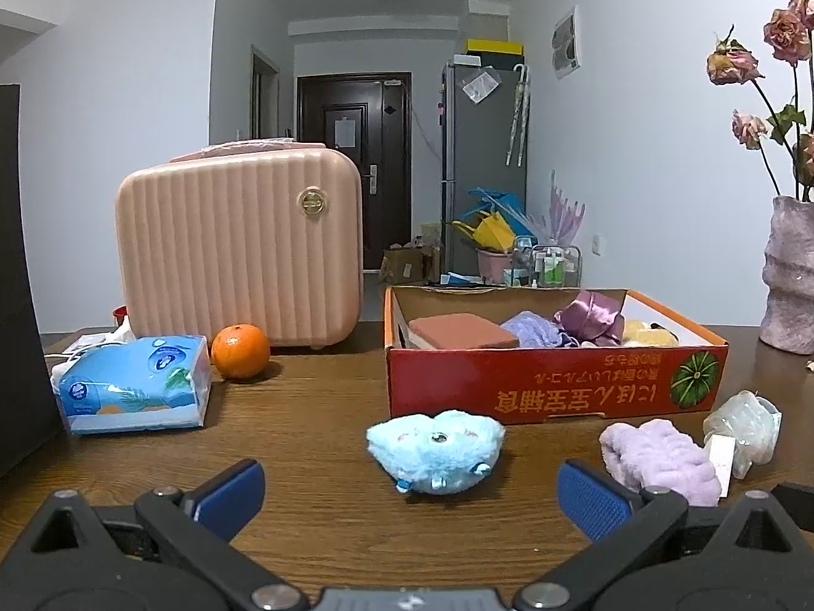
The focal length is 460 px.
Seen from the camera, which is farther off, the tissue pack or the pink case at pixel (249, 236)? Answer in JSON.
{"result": "pink case"}
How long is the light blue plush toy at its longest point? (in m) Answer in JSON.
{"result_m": 0.081}
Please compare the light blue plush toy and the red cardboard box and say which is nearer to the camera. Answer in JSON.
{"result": "light blue plush toy"}
